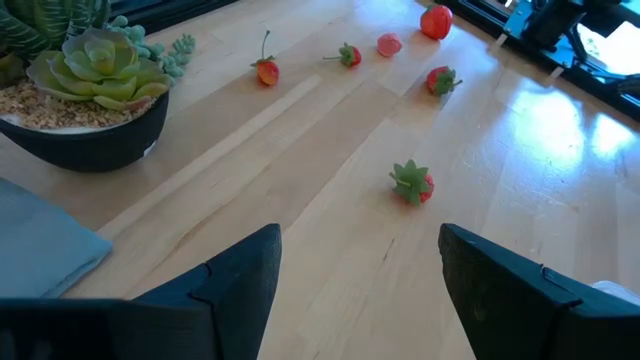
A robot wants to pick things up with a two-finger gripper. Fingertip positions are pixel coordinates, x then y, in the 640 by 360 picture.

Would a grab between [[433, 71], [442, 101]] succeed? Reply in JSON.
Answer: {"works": true}

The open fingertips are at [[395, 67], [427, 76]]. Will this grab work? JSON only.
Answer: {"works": false, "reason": "finger_hits_object"}

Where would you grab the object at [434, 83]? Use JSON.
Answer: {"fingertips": [[419, 74], [455, 96]]}

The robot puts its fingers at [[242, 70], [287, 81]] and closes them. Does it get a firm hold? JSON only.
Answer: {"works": true}

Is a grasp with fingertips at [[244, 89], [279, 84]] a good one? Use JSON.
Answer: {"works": false, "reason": "slips"}

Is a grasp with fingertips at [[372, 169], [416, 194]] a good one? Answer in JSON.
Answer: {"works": false, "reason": "finger_hits_object"}

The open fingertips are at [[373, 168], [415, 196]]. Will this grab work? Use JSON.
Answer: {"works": false, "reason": "finger_hits_object"}

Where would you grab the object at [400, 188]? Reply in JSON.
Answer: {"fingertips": [[369, 181], [445, 197]]}

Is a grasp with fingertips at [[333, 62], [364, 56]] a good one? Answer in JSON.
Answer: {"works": true}

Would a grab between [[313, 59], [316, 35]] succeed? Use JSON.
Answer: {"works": false, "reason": "misses"}

